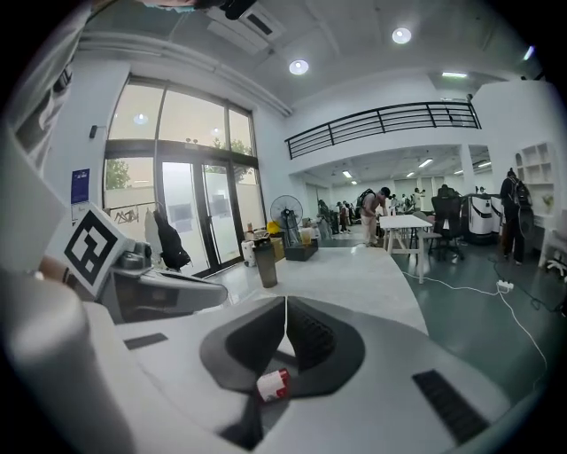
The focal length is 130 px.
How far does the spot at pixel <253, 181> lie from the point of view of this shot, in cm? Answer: Roughly 381.4 centimetres
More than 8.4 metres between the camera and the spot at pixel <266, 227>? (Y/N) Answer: N
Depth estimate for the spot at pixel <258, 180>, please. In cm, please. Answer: Roughly 391.4 centimetres
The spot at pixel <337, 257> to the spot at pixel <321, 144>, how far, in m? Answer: Roughly 4.392 metres
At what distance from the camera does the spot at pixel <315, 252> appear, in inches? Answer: Roughly 36.6 inches
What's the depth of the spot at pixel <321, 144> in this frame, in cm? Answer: Roughly 388.9 centimetres
